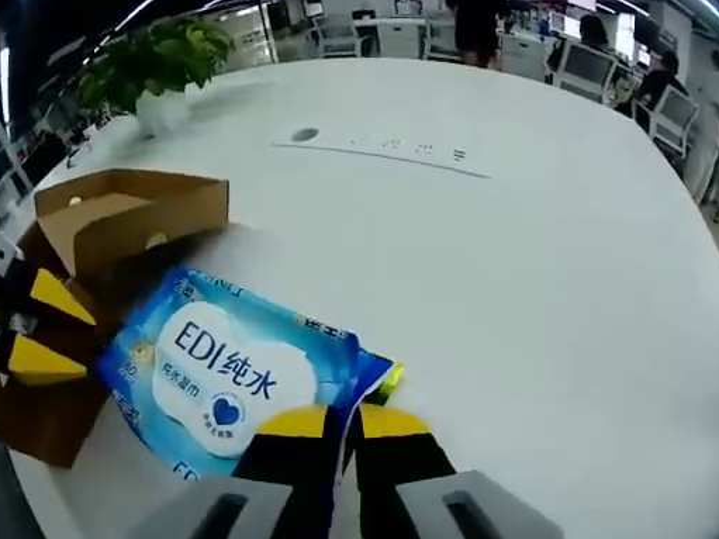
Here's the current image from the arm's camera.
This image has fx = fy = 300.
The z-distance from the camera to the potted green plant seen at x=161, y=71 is 410 mm.
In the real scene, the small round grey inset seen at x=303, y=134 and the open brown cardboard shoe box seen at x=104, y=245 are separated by 319 mm, point to point.
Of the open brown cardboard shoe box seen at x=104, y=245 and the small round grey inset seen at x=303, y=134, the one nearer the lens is the open brown cardboard shoe box.
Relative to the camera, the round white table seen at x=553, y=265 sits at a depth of 208 mm.
